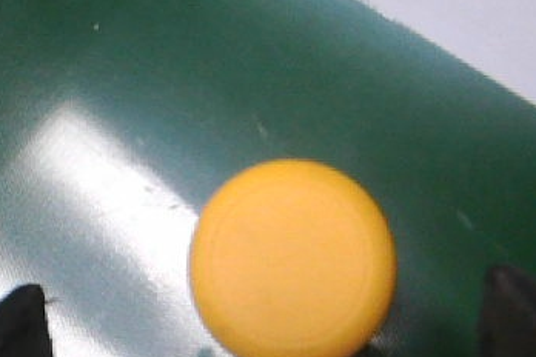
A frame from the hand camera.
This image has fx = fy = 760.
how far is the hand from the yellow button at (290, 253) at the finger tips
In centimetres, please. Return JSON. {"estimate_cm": 1.6}
